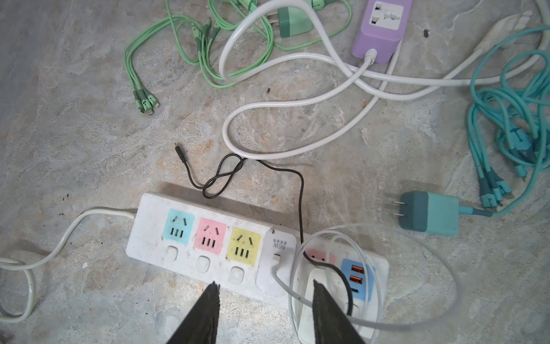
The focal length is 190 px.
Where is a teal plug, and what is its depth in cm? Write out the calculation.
Position in the image: (428, 213)
Opposite edges: (441, 234), (448, 196)
Apparent span = √((448 - 441)² + (234 - 196)²) = 39 px
True span ≈ 4.0 cm
Depth = focal length · true span / apparent span = 190 · 4.0 / 39 = 19.5 cm
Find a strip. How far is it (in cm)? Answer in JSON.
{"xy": [155, 238], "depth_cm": 23.8}
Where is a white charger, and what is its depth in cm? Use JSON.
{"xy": [278, 259], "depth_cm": 16.6}
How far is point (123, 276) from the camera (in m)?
0.27
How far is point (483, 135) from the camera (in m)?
0.24
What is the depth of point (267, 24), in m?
0.28
